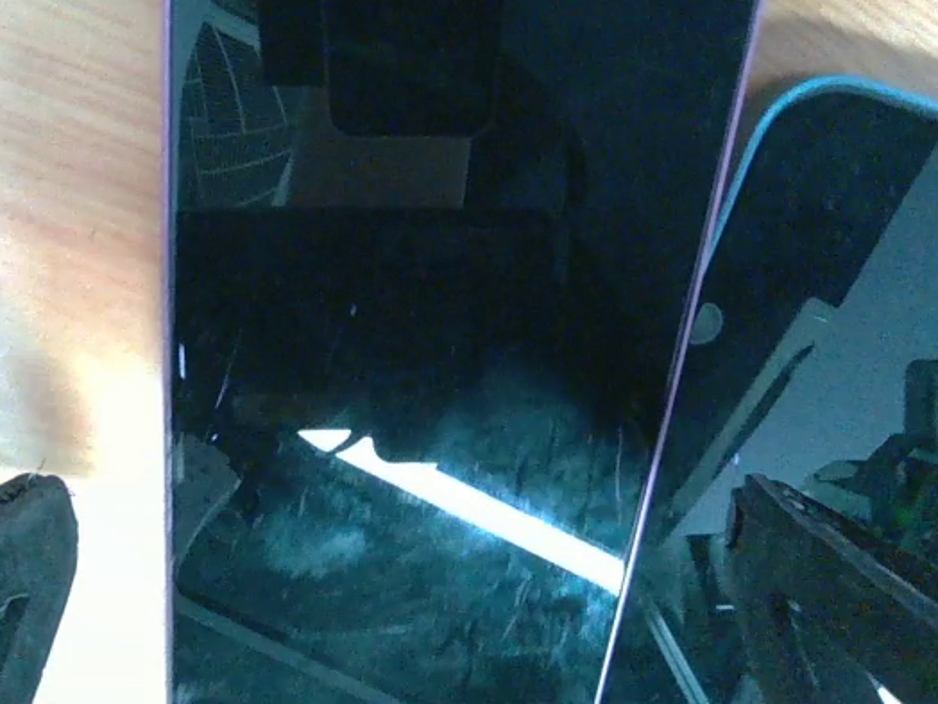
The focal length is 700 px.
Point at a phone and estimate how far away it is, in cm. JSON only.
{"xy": [459, 63], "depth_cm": 8.6}
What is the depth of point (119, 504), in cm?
10.9
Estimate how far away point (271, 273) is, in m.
0.093
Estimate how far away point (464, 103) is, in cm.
8.8
